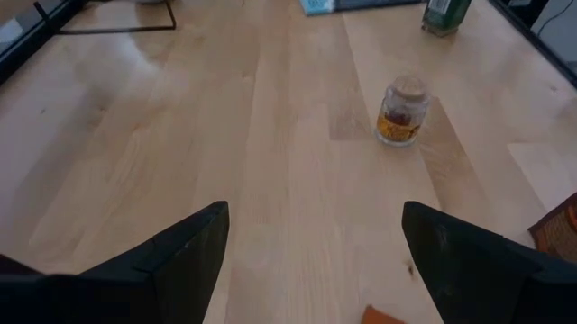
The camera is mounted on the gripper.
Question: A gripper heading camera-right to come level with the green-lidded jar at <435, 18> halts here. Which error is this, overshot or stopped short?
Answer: Stopped short.

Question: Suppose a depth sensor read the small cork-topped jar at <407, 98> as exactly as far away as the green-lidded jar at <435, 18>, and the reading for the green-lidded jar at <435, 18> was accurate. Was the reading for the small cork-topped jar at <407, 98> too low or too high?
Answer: Too high.

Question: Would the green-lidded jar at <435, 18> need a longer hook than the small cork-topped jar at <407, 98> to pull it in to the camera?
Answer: Yes.

